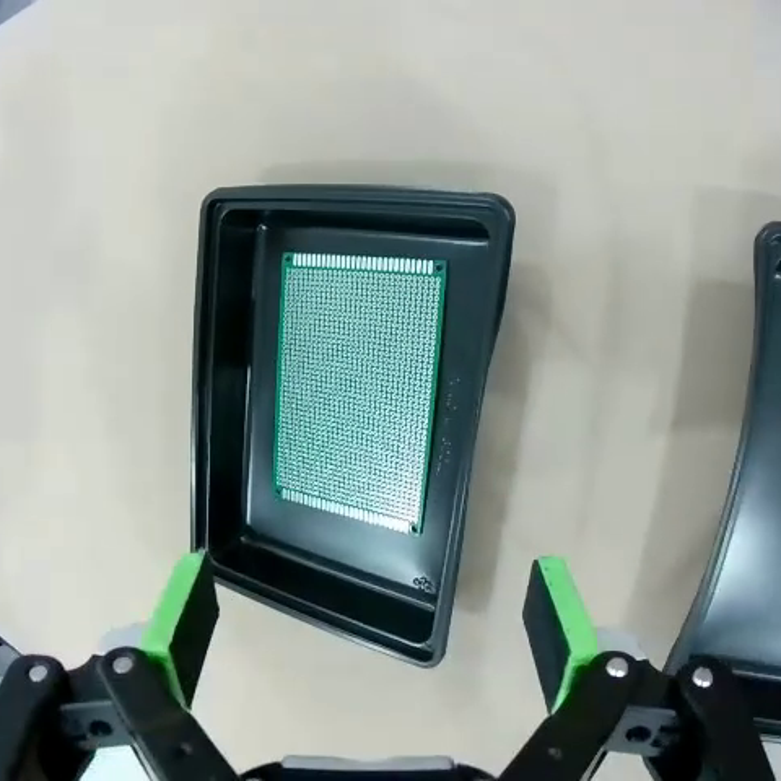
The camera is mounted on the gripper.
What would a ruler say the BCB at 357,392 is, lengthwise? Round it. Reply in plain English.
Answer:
Probably 0.12 m.
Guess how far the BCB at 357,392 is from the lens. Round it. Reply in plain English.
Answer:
The BCB at 357,392 sits about 0.26 m away.
